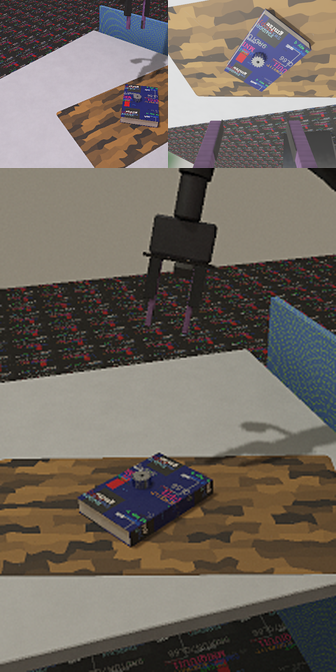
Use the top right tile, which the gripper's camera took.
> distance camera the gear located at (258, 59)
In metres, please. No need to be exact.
0.36 m
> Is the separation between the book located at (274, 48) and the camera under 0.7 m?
yes
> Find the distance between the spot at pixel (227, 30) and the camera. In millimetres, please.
377 mm
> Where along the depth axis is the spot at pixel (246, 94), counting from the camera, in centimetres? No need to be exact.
55 cm
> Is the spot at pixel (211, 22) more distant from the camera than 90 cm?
no
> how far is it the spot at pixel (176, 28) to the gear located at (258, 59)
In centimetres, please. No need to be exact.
24 cm
